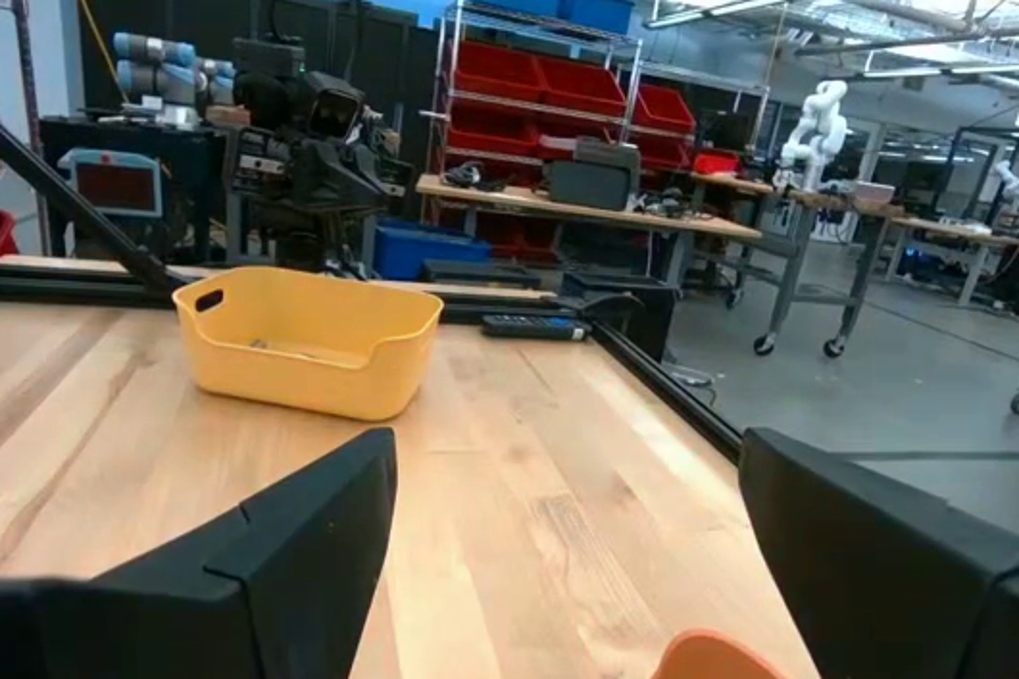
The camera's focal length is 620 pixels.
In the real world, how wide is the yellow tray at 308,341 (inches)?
7.6
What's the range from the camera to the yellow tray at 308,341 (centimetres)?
60.9
